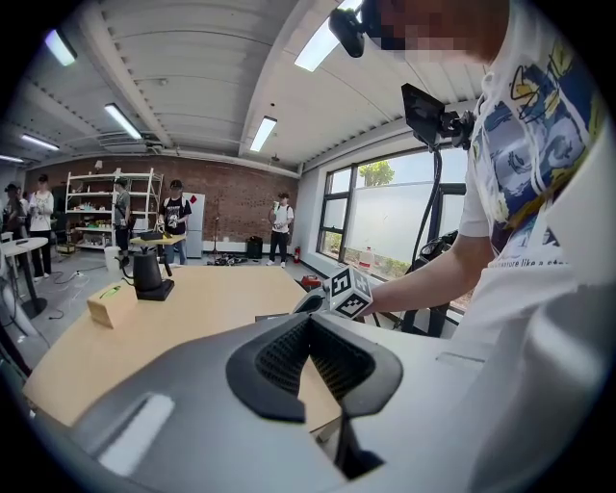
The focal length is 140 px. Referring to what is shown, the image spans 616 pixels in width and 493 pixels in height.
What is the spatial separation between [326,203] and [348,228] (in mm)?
1101

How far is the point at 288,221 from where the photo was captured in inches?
134.53

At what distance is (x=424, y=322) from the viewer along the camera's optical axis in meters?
1.389

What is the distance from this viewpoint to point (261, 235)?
4.223 m

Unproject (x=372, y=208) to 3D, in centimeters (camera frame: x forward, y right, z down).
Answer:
(252.3, 120.9, -67.5)

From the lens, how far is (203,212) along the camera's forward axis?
2.874m

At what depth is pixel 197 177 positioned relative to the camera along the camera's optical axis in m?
3.021

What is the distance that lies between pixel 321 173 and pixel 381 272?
9.218ft

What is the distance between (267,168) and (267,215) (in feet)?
4.416

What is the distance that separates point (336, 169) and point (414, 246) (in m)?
2.605

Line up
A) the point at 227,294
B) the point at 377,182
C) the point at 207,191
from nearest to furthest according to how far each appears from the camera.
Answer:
the point at 227,294 → the point at 377,182 → the point at 207,191

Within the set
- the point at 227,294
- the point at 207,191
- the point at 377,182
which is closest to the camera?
the point at 227,294

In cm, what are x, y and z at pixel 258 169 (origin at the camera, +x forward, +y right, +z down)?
(376.0, -140.7, -213.7)

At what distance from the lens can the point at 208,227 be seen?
3452 mm

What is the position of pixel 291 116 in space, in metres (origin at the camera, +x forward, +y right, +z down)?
(1.926, -0.275, -2.129)

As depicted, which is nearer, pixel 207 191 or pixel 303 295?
pixel 303 295

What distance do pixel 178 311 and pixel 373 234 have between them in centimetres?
271.3

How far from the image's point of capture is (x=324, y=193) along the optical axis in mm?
3729

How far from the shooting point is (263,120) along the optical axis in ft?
5.437

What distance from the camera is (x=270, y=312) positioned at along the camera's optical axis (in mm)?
564

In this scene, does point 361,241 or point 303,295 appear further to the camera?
point 361,241

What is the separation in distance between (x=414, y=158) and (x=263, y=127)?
7.933ft

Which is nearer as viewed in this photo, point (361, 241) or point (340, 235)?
point (361, 241)
